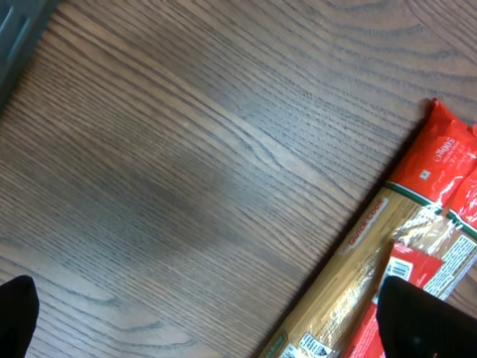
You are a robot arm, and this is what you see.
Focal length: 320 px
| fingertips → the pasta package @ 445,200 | 0.196 m |
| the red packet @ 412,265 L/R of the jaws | right |
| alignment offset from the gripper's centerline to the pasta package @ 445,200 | right by 0.159 m, then down by 0.031 m |
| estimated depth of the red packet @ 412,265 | 0.206 m |
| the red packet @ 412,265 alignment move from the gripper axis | right by 0.136 m, then down by 0.068 m |
